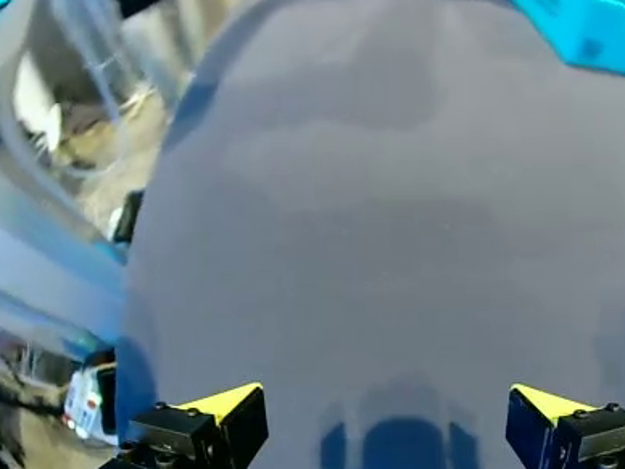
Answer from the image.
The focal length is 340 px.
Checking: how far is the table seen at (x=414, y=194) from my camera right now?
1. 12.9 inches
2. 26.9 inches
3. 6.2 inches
1
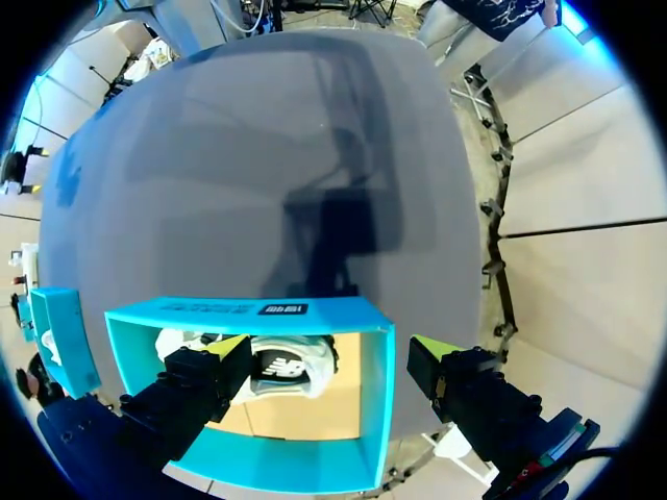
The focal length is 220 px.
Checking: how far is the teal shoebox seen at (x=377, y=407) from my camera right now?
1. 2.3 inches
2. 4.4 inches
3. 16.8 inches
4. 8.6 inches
4
